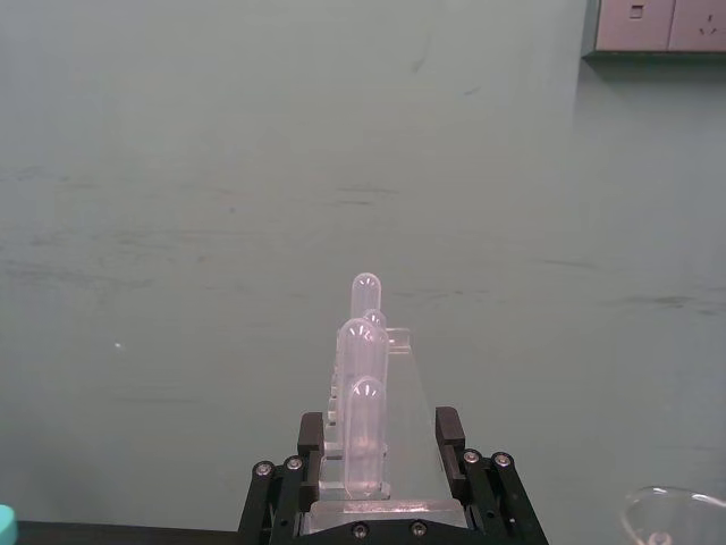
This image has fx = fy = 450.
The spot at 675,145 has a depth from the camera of 58.9 cm.
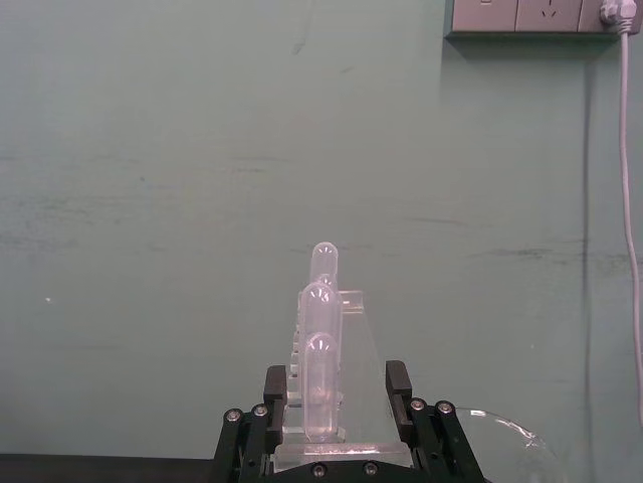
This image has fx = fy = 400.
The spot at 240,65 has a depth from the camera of 57.8 cm.
